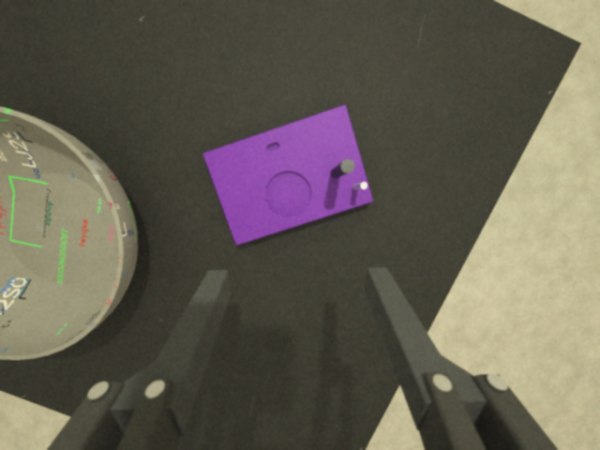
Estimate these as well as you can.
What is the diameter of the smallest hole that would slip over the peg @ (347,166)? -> 0.3 in
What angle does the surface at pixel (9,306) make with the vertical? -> 46°
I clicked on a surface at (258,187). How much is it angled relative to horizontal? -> 0°
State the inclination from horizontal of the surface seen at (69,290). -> 28°
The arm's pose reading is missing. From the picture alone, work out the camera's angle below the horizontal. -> 82°
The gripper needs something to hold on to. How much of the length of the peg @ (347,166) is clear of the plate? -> 2.3 in
